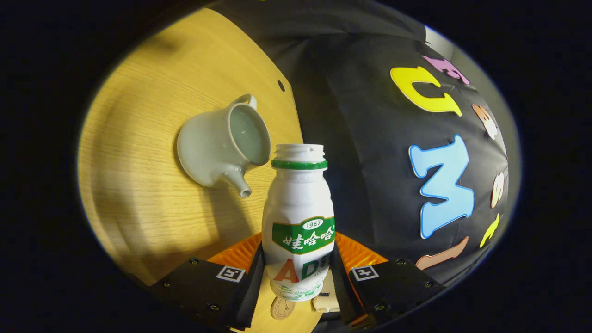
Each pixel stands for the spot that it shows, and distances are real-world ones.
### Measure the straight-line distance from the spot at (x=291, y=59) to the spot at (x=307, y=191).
72 centimetres

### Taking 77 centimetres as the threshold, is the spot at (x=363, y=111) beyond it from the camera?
no

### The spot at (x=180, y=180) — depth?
13 centimetres

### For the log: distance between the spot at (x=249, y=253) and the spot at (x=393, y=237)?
48 centimetres

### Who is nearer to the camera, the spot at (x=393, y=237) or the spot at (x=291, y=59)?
the spot at (x=393, y=237)

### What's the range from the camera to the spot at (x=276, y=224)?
8 centimetres

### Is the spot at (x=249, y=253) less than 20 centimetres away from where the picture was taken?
yes

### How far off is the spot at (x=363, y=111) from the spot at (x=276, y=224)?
53 centimetres

